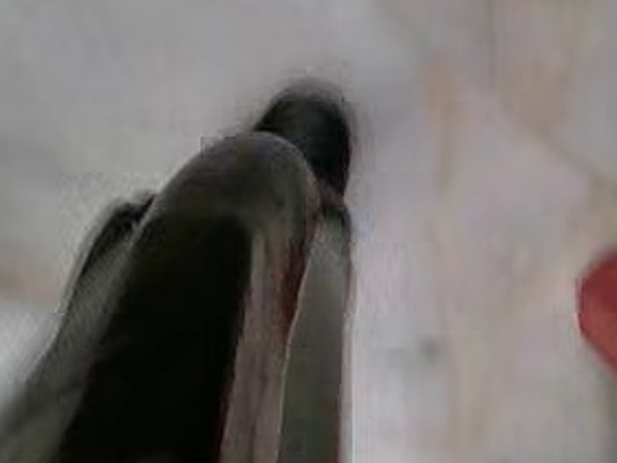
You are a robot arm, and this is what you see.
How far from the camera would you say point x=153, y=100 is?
Roughly 0.635 metres.

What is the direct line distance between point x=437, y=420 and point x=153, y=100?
Close to 0.309 metres.

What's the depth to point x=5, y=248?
About 0.663 metres from the camera.

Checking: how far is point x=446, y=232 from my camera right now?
That's 0.639 metres.

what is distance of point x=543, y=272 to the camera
Estimated at 0.640 metres.

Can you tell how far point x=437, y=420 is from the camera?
The camera is 0.664 metres from point x=437, y=420.

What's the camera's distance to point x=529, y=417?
About 0.658 metres.

